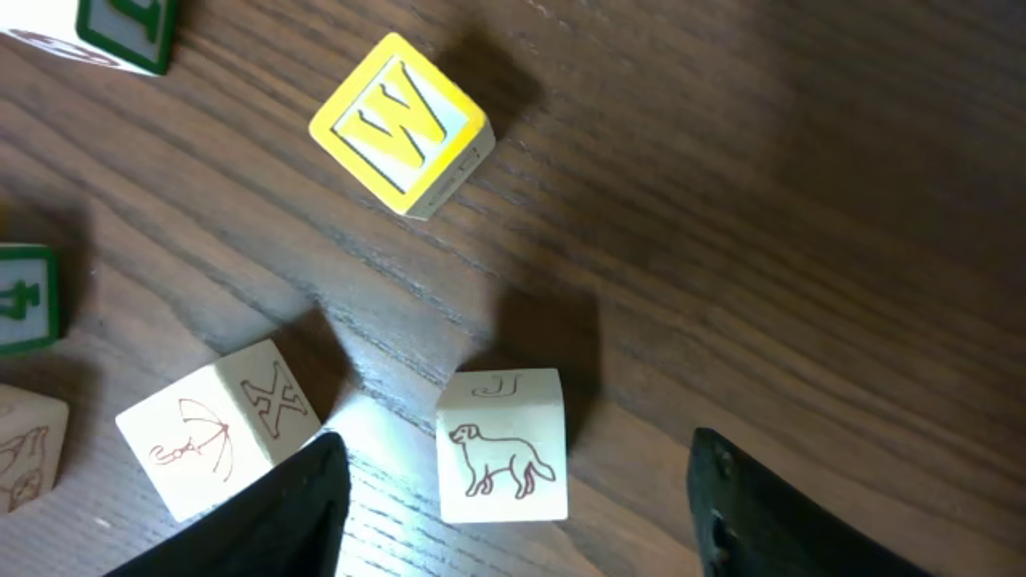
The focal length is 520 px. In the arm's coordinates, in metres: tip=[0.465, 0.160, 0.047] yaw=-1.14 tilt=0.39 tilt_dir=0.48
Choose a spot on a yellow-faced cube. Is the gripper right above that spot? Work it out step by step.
Yellow-faced cube: at (401, 127)
Where the gripper would land: (510, 434)
Gap right in the picture ≈ -0.025 m
Gap up in the picture ≈ 0.069 m
Picture right, in the arm's axes = (cos(yaw), sin(yaw)) = (cos(-1.14), sin(-1.14)) = (0.418, -0.909)
Picture up, in the arm's axes = (-sin(yaw), cos(yaw)) = (0.909, 0.418)
Move = gap right × picture right + gap up × picture up = -0.025 × (0.418, -0.909) + 0.069 × (0.909, 0.418) = (0.052, 0.052) m
Target = tip + move = (0.465, 0.160) + (0.052, 0.052) = (0.517, 0.212) m
Distance to move = √(0.052² + 0.052²) = 0.074 m
Lined up (within 0.02 m)? 0.074 ≥ 0.02, so no
